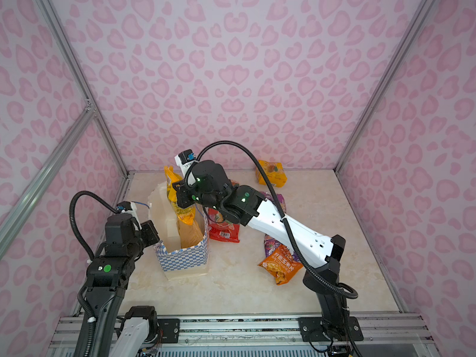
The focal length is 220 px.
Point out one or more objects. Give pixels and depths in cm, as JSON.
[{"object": "orange corn chips bag", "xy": [281, 263], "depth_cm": 85.1}, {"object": "aluminium frame post", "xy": [426, 6], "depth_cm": 70.0}, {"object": "aluminium frame rail", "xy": [47, 8], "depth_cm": 68.4}, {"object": "aluminium base rail", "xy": [286, 335], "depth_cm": 74.5}, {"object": "aluminium diagonal frame bar", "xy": [1, 242], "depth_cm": 53.2}]
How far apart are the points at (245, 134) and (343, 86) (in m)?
0.45
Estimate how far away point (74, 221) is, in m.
0.47
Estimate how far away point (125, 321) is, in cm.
62.4
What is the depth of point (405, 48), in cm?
78.1
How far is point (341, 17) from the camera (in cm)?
74.9
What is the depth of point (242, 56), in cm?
83.6
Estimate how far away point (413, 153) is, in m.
0.80
